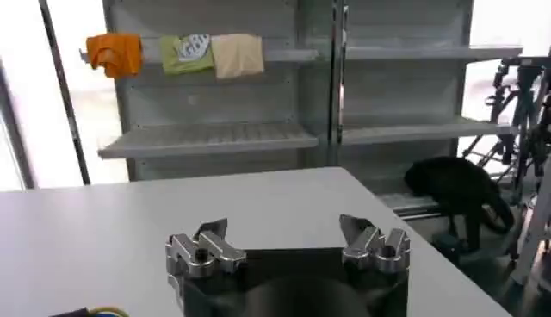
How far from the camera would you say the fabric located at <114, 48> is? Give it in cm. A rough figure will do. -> Depth: 102 centimeters.
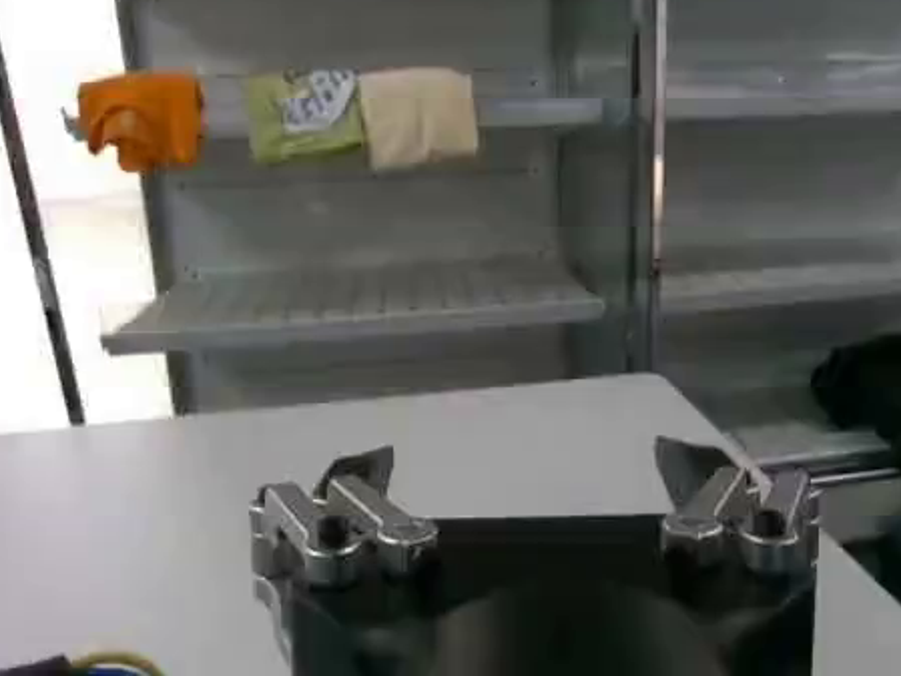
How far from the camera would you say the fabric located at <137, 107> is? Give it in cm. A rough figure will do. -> Depth: 106 centimeters.
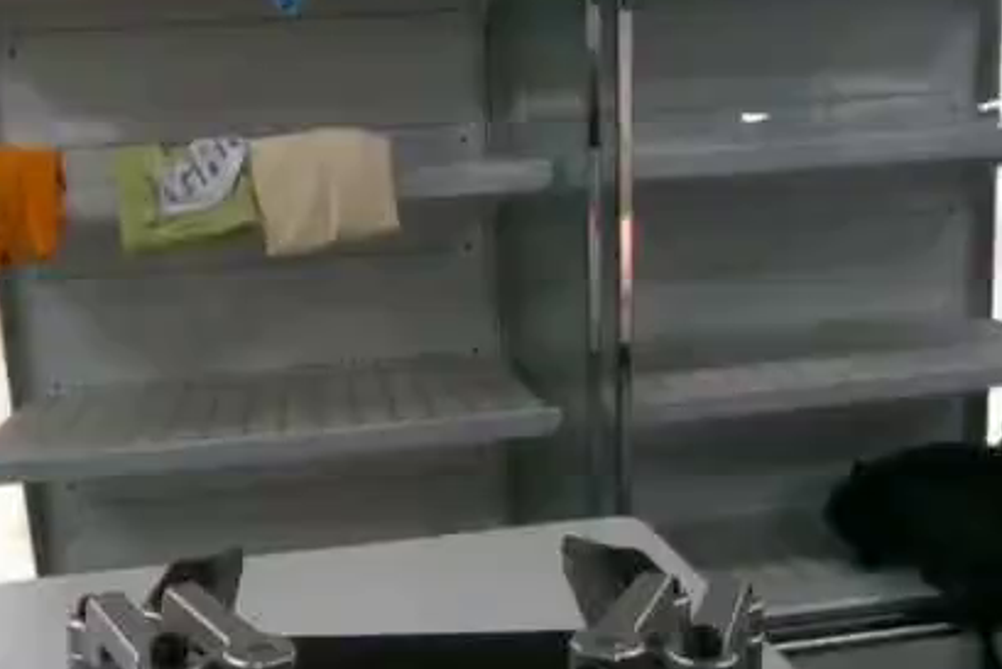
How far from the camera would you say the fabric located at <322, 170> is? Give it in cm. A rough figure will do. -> Depth: 112 centimeters.
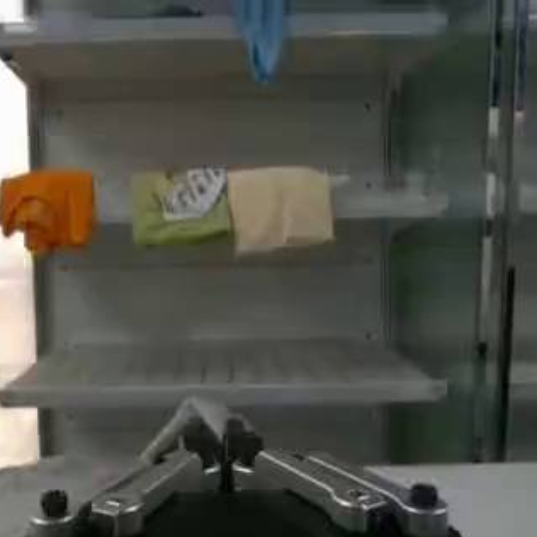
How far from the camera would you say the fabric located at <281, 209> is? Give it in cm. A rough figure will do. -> Depth: 107 centimeters.
